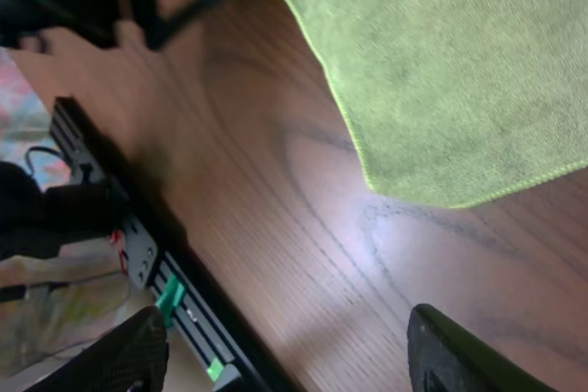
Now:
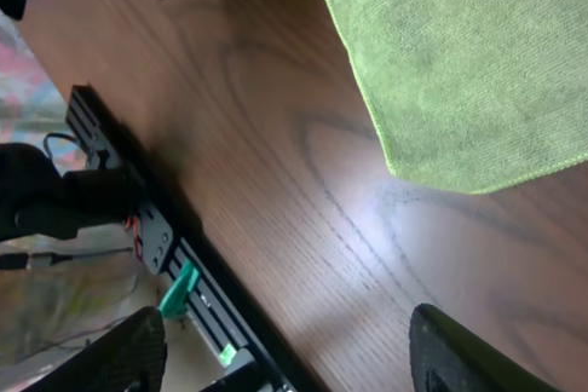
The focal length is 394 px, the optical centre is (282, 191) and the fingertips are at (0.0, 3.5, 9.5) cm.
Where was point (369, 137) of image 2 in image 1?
[347, 150]
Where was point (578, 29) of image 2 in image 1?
[551, 42]
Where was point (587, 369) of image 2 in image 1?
[570, 385]
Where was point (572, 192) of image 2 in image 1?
[550, 206]
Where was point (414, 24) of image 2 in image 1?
[387, 37]
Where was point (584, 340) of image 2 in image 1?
[567, 356]
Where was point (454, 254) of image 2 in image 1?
[435, 269]
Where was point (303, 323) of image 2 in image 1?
[288, 338]
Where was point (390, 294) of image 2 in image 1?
[373, 309]
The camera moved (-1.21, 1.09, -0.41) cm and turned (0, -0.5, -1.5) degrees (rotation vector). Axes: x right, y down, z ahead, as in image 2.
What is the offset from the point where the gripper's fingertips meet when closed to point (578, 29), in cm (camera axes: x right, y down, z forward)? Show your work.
In image 1: (551, 42)
Lens distortion: small
Without the rotation = (551, 42) rotated by (0, 0.5, 1.5) degrees = (560, 48)
Shift in y = 48 - 29 = 19 px
Pixels from centre = 48 - 191 = -143 px
Depth = (focal length × move down - pixels from centre × move ahead) / shift = (394 × 1.09 - (-143) × (-0.41)) / 19 = (429.46 - 58.63) / 19 = 370.83 / 19 = 19.5 cm
Right of the camera ≈ 14.9 cm
Down from the camera ≈ -8.1 cm
Offset = (right, down, depth) - fingertips = (14.9, -8.1, 19.5) - (0.0, 3.5, 9.5) = (14.9, -11.6, 10.0) cm
Between the fingers? no
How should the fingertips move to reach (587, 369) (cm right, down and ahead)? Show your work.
In image 1: (570, 385)
Lens distortion: small
Without the rotation = (570, 385) rotated by (0, 0.5, 1.5) degrees = (570, 394)
Shift in y = 394 - 369 = 25 px
Pixels from centre = 394 - 191 = 203 px
Depth = (focal length × move down - pixels from centre × move ahead) / shift = (394 × 1.09 - 203 × (-0.41)) / 25 = (429.46 - (-83.23)) / 25 = 512.69 / 25 = 20.5 cm
Right of the camera ≈ 16.1 cm
Down from the camera ≈ 9.4 cm
Offset = (right, down, depth) - fingertips = (16.1, 9.4, 20.5) - (0.0, 3.5, 9.5) = (16.1, 5.9, 11.0) cm
Between the fingers? no
